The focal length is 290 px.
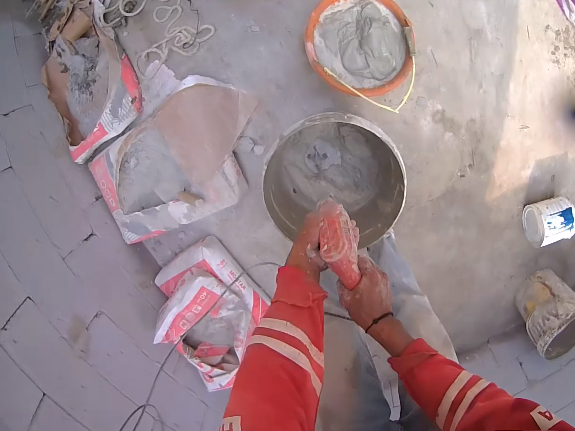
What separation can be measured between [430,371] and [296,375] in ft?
0.651

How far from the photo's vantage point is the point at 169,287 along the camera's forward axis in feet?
3.648

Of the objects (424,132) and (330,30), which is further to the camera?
(424,132)

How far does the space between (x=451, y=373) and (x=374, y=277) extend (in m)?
0.204

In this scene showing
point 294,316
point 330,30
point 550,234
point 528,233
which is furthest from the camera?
point 528,233

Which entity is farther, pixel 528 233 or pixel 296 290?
pixel 528 233

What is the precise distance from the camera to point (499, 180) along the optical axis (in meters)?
0.881

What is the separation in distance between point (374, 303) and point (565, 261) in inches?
51.11

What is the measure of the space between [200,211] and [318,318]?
669 mm

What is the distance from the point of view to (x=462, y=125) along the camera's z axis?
82.1 cm

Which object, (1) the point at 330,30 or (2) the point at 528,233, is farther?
(2) the point at 528,233

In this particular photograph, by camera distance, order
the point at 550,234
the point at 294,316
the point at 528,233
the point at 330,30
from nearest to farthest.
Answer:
the point at 294,316, the point at 330,30, the point at 550,234, the point at 528,233

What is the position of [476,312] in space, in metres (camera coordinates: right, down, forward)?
(0.894, 0.480, 1.140)

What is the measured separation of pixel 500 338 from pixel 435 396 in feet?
4.375

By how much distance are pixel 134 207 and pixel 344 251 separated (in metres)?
0.909

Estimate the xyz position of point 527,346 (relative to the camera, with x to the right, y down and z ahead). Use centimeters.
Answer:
(121.9, 71.1, 102.6)

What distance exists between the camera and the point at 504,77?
2.322 feet

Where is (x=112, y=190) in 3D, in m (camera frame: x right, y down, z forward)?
(-0.667, -0.091, 0.957)

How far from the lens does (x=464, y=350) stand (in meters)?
1.260

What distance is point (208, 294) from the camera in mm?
995

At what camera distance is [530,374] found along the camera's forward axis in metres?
0.880

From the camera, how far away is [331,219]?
1.629ft

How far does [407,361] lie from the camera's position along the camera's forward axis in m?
0.377
